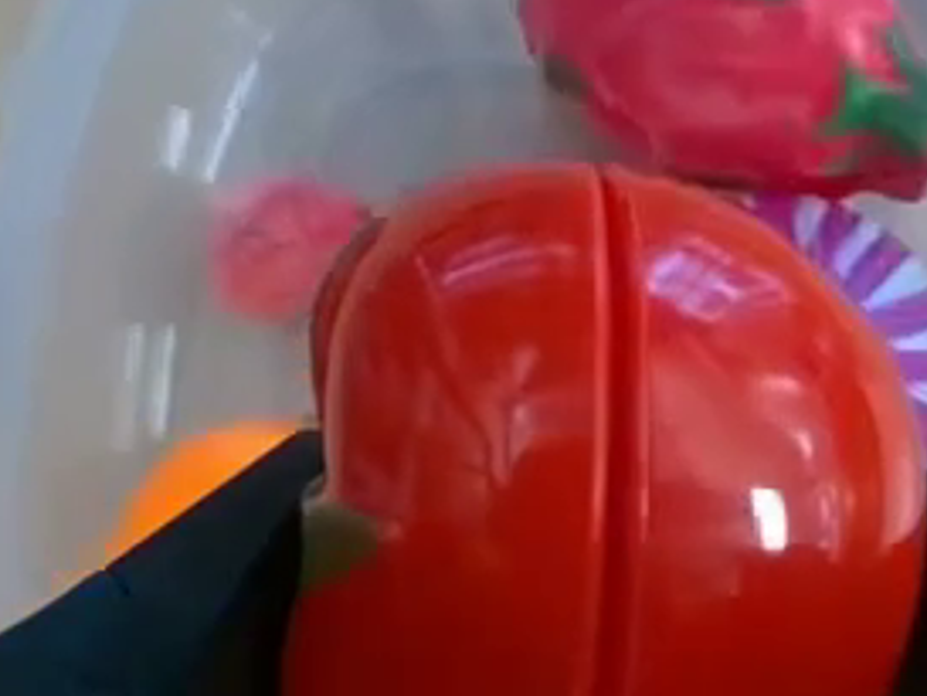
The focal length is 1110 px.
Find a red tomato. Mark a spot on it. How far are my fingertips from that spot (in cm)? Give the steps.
Where the fingertips would meet: pixel (588, 478), depth: about 10.9 cm
Red tomato: pixel (589, 673), depth: about 7.0 cm
Forward = object depth - fingertip depth = 7.0 - 10.9 = -3.9 cm
Right of the fingertips: about -0.4 cm
Down from the fingertips: about 0.6 cm
Total distance = sqrt(forward^2 + right^2 + down^2) = sqrt((-3.9)^2 + (-0.4)^2 + 0.6^2) = 4.0 cm
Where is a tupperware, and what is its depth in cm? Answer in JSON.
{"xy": [273, 35], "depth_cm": 22.2}
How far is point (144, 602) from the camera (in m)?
0.070
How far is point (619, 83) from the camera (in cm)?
16.7
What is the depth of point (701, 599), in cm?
6.9
